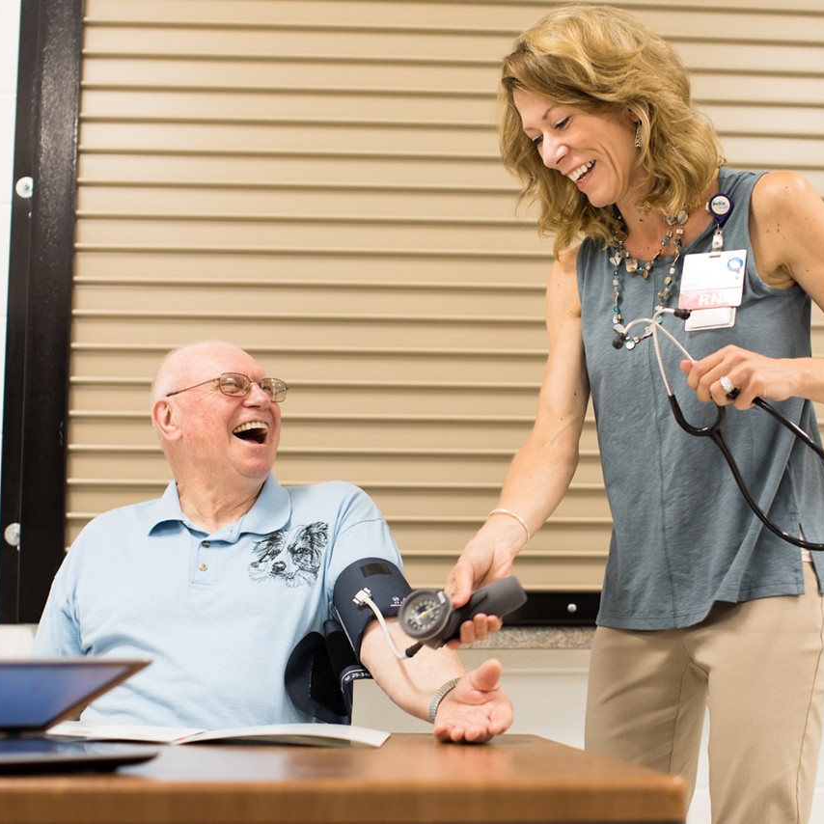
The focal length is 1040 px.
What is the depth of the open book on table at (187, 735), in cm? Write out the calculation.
Opposite edges: (49, 733), (389, 735)
True span ~ 39.4 cm
Apparent span = sqrt((389 - 49)**2 + (735 - 733)**2) = 340 px
Distance = focal length * true span / apparent span = 1040 * 39.4 / 340 = 120.5 cm
